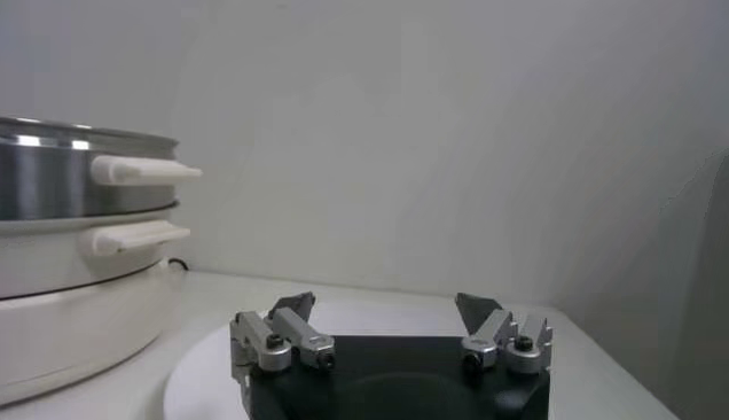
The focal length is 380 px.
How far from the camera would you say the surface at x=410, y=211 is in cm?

62.4

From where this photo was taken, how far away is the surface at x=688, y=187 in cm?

56.2

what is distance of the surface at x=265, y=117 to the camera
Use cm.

64.1

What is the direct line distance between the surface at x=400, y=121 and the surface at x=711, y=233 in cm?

50.6

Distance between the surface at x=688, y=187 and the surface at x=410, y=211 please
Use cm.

42.3

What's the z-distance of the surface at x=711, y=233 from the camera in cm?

56.2

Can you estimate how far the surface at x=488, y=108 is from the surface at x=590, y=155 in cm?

17.4

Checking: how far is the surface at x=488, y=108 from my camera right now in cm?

58.8

